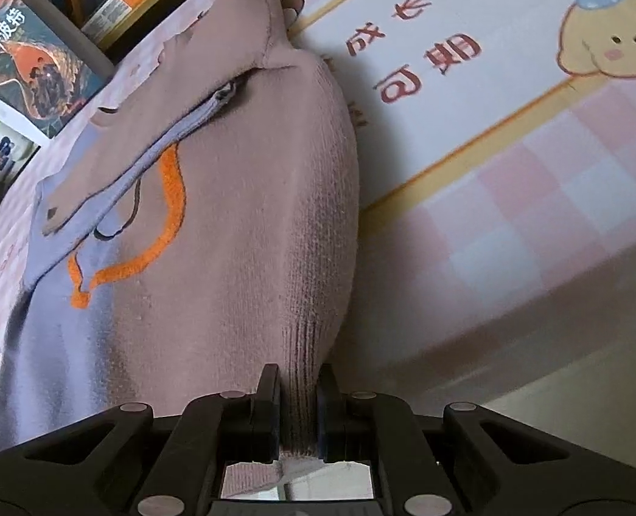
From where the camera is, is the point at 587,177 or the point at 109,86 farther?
the point at 109,86

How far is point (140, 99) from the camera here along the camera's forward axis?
0.377m

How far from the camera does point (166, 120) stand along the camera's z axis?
1.035 ft

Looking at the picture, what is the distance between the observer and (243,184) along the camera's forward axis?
21.8 cm

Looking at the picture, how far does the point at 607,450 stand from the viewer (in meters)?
0.110

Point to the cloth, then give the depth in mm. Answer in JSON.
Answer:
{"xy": [522, 166], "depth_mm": 167}

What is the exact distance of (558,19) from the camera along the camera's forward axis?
0.605 ft

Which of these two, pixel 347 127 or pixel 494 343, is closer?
pixel 494 343

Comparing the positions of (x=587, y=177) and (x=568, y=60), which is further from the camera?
(x=568, y=60)

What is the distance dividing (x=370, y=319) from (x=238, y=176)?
0.100 meters

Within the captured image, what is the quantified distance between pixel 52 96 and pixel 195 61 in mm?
383

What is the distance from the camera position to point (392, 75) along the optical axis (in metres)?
0.233

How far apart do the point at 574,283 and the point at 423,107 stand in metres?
0.115

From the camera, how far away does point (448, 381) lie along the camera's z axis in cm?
15.0

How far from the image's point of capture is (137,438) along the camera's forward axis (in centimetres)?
7.6

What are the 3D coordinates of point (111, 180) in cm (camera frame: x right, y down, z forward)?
(-16.7, -6.4, 34.1)

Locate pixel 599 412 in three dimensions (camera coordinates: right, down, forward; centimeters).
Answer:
(8.8, 4.7, 11.6)

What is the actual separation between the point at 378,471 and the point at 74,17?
769 millimetres
